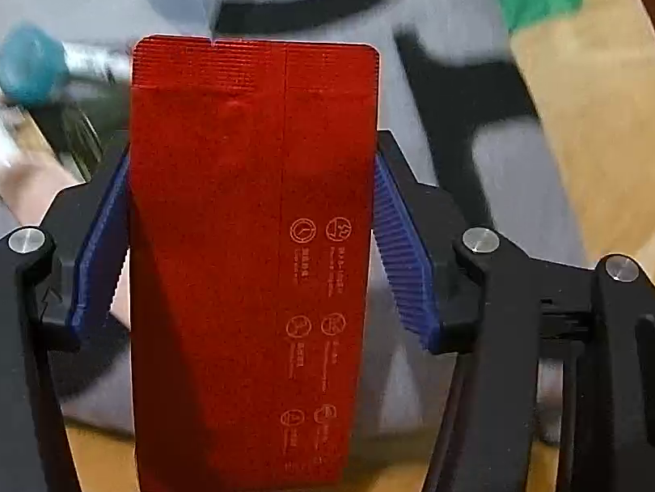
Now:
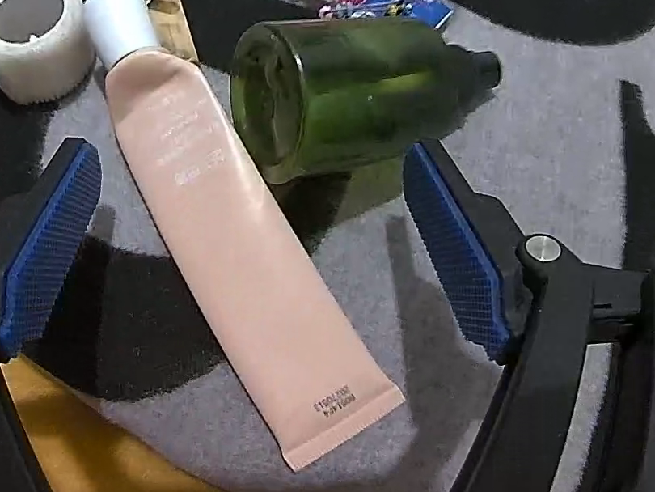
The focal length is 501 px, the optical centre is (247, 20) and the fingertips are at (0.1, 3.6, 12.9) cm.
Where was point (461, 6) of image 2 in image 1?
[241, 38]
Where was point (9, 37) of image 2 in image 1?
out of view
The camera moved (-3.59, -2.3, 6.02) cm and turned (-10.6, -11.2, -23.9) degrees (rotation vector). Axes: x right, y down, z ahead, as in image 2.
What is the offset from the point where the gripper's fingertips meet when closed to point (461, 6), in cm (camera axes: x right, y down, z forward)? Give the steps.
In image 1: (241, 38)
Lens distortion: too large to triangulate
Estimated depth ≈ 19.4 cm
Right of the camera ≈ 8.9 cm
Down from the camera ≈ -0.6 cm
Offset = (right, down, depth) − fingertips = (8.9, -0.6, 19.4) − (0.1, 3.6, 12.9) = (8.8, -4.2, 6.5) cm
Between the fingers? no
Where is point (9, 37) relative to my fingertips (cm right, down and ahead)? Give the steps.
In image 1: out of view, so can't triangulate
Estimated depth ≈ 15.4 cm
Right of the camera ≈ -8.0 cm
Down from the camera ≈ 0.6 cm
Offset = (right, down, depth) − fingertips = (-8.0, 0.6, 15.4) − (0.1, 3.6, 12.9) = (-8.1, -3.0, 2.5) cm
Between the fingers? no
